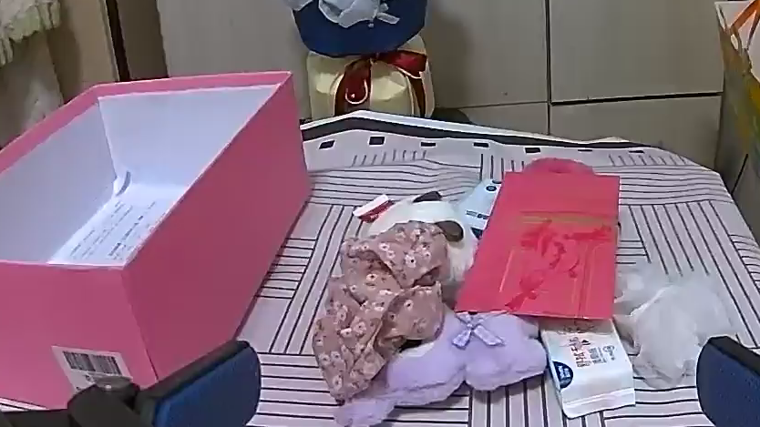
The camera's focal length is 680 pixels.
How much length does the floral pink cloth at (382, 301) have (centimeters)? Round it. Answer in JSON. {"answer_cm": 10}
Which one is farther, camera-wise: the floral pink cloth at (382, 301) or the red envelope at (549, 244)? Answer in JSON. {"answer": "red envelope"}
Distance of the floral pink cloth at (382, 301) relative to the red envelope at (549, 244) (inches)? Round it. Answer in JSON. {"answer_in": 6}
